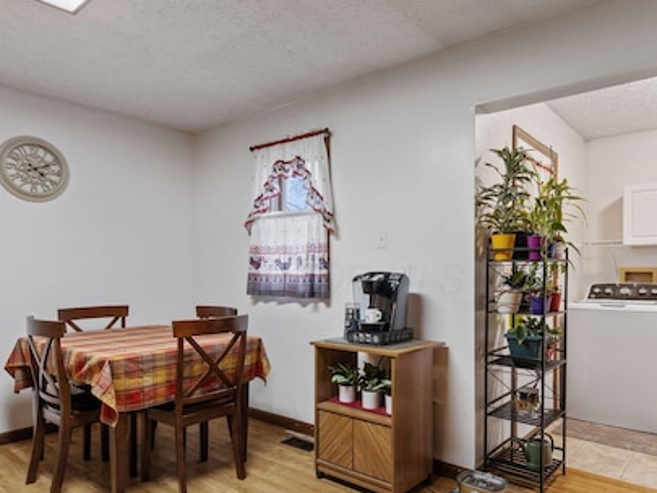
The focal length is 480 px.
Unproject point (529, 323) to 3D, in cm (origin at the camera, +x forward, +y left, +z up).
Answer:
(252, -110, -42)

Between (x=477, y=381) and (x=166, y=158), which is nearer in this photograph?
(x=477, y=381)

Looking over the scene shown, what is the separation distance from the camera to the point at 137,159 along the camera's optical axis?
13.6 feet

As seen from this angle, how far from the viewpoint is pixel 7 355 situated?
11.1ft

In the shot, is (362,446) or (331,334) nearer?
(362,446)

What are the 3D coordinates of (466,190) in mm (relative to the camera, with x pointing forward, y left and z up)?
(2627, -771, 304)

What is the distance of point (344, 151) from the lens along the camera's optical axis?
3.28m

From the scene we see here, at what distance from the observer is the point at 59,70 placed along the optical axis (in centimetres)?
319

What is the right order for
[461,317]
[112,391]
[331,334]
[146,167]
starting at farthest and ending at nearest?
[146,167] > [331,334] > [461,317] > [112,391]

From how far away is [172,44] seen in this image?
279cm

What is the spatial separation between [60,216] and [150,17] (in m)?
1.85

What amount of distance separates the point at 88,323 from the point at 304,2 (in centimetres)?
279

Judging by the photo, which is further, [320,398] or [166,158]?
[166,158]

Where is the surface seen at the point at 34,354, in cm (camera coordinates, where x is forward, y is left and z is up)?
(259, 153, -58)

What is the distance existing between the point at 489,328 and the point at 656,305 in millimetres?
1634

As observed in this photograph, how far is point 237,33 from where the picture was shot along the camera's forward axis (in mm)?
2665

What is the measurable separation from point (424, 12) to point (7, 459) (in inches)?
139

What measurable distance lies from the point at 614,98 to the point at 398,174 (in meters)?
1.83

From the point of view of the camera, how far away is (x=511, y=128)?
10.0 feet

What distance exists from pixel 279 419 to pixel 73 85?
2.75 metres

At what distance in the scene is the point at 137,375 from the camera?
7.58 ft

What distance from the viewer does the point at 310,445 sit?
10.4 ft

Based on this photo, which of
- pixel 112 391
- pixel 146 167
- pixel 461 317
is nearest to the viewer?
pixel 112 391
